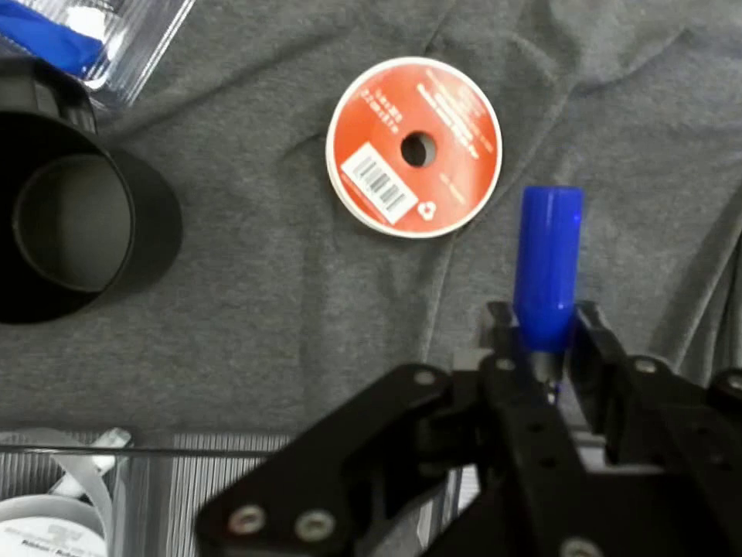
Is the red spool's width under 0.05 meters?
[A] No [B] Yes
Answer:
[A] No
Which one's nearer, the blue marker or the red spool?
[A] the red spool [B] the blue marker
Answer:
[B] the blue marker
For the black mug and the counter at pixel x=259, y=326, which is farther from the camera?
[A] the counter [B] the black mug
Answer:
[A] the counter
